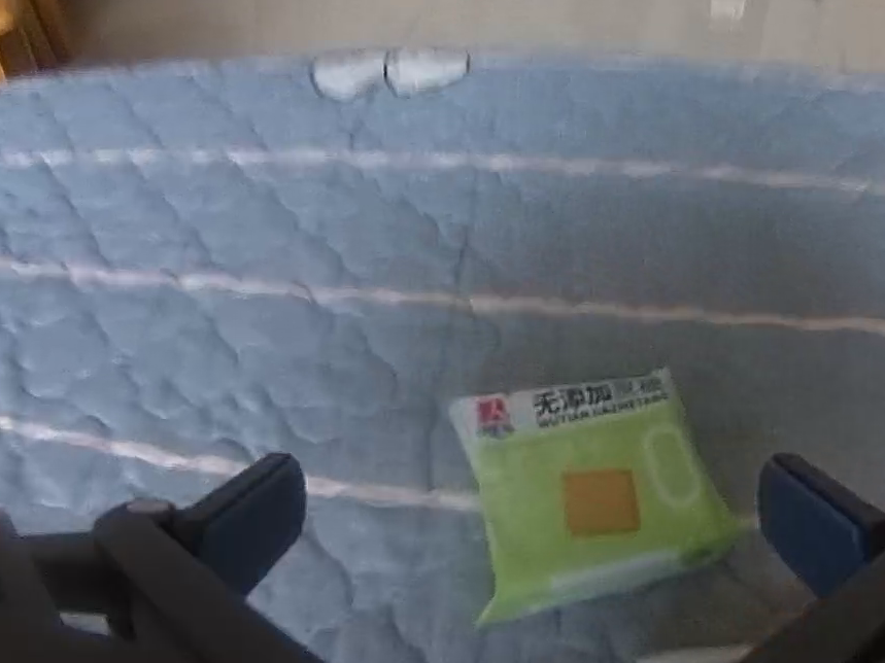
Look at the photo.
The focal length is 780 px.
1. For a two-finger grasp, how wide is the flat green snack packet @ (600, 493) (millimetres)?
about 47 millimetres
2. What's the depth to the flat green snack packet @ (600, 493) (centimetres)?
about 15.3 centimetres
